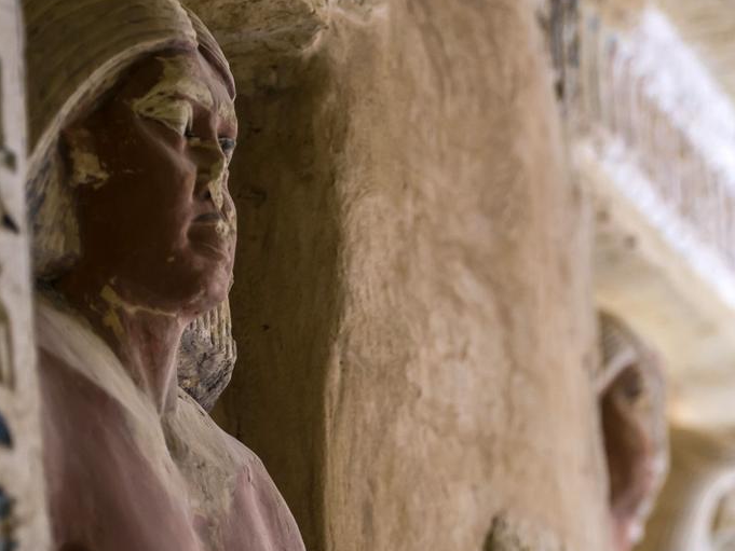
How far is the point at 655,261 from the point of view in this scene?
3897 mm

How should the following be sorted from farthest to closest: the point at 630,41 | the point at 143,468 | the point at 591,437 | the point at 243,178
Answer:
the point at 630,41
the point at 591,437
the point at 243,178
the point at 143,468

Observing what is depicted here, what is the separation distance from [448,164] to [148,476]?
986mm

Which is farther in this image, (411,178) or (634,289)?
(634,289)

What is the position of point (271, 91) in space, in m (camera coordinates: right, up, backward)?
(-0.12, 0.23, -2.55)

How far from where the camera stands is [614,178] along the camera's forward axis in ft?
11.8

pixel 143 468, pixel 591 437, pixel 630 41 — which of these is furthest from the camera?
pixel 630 41

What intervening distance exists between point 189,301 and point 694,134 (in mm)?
2356

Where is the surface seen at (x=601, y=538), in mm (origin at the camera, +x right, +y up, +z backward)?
(351, -395, -3100)

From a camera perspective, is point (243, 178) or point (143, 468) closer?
point (143, 468)

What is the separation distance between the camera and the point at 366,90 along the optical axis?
2.56m

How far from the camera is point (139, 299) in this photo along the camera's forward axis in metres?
1.97

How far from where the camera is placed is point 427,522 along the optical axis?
8.33 ft

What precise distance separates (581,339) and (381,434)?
2.43 feet

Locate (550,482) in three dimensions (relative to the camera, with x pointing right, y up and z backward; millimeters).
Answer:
(258, -291, -2908)

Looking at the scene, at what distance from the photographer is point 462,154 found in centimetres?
279

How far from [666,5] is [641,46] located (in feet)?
0.41

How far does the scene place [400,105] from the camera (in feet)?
8.65

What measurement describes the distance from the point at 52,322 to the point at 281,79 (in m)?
0.75

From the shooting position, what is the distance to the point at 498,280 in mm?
2834

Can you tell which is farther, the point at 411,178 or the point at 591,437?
the point at 591,437

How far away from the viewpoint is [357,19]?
8.42 feet

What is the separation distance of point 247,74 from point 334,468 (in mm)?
510
